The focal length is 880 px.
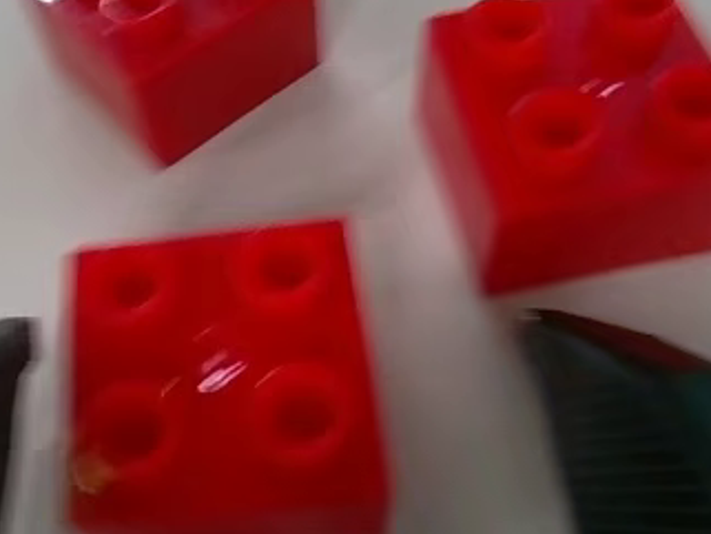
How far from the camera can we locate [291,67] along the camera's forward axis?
133 millimetres

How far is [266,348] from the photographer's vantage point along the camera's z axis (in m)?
0.090

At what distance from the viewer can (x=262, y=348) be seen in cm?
9.0

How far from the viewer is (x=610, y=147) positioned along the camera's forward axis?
0.105 m

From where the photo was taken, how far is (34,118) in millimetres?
134

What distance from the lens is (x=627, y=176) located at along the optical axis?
103mm

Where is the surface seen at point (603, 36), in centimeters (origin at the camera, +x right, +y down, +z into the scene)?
(2.9, -2.8, 10.9)

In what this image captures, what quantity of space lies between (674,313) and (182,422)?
65 mm

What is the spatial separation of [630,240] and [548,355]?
2.6 cm

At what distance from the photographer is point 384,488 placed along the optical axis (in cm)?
8.4

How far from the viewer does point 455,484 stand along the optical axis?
0.104 meters

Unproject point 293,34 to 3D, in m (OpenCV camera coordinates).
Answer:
(-0.009, -0.034, 0.127)

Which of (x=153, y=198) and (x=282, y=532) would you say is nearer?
(x=282, y=532)

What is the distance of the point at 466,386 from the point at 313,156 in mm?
42

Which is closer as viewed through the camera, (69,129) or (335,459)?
(335,459)

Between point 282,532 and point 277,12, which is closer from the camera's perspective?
point 282,532

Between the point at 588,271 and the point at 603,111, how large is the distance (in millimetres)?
21

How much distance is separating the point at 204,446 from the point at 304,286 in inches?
0.80

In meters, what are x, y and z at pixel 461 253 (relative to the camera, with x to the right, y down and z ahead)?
(0.014, -0.002, 0.120)

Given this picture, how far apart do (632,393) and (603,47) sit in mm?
49

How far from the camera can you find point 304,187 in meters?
0.128
